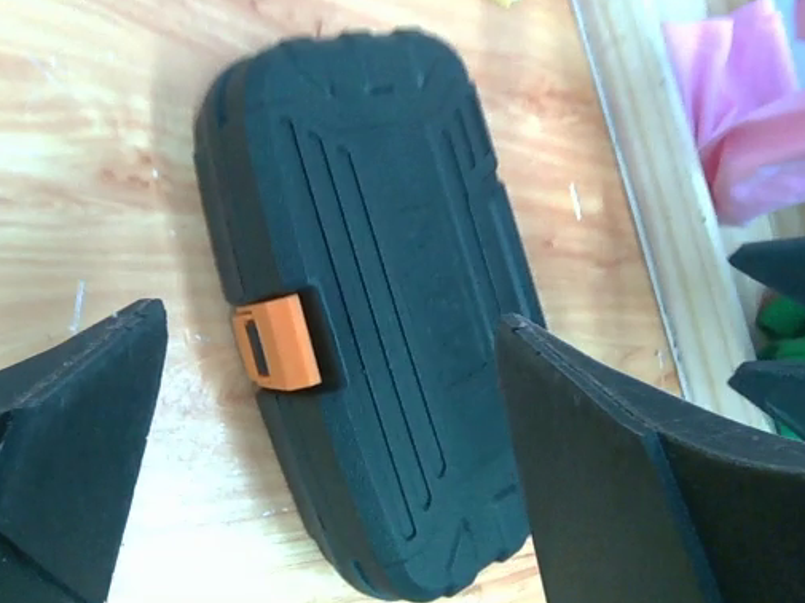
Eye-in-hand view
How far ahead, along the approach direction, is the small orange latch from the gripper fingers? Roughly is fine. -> 47 mm ahead.
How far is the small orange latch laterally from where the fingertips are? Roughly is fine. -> Best guess: 22 mm left.
